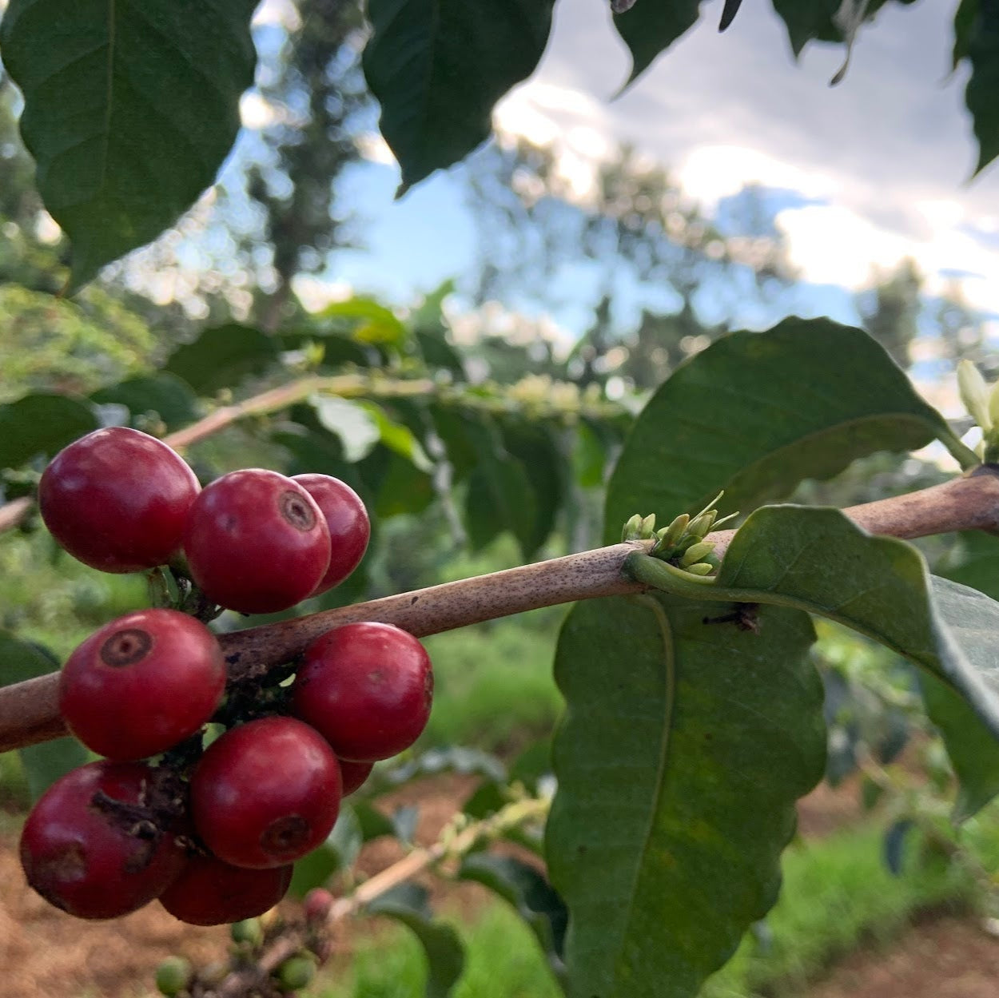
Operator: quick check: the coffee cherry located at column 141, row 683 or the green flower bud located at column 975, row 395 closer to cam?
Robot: coffee cherry
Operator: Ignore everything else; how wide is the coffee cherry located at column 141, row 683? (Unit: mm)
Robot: 14
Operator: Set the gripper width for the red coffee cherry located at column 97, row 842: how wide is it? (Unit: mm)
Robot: 13
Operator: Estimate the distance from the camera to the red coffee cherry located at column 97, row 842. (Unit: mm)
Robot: 104
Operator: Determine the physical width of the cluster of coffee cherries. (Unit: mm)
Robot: 39
